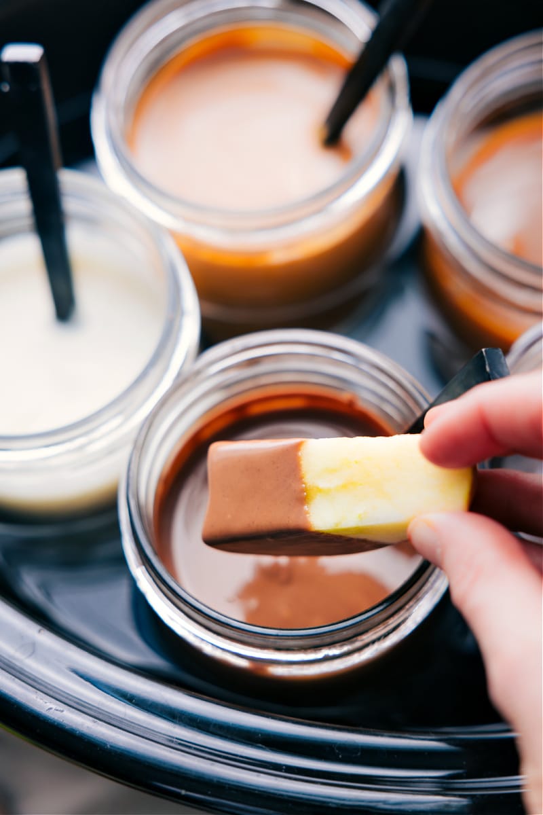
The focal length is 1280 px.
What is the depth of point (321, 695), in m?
0.311
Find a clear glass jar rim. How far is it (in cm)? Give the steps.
Pixel: (175, 407)
Endpoints: (209, 629), (287, 331)
Size in the image = √((287 - 209)² + (629 - 331)²) = 308 px
Physical size ≈ 7.2 cm
Distance = focal length · physical size / size in the image = 1280 · 7.2 / 308 = 29.9 cm
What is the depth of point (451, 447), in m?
0.257
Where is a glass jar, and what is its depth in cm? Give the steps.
Pixel: (207, 412)
Endpoints: (260, 331), (277, 679)
Size in the image = √((277 - 260)² + (679 - 331)²) = 348 px
Physical size ≈ 8.3 cm
Distance = focal length · physical size / size in the image = 1280 · 8.3 / 348 = 30.5 cm
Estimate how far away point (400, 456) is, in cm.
26.7
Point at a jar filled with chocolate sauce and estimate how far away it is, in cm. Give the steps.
Pixel: (254, 586)
Endpoints: (259, 334), (283, 679)
Size in the image = √((283 - 259)² + (679 - 334)²) = 346 px
Physical size ≈ 8.3 cm
Distance = focal length · physical size / size in the image = 1280 · 8.3 / 346 = 30.7 cm
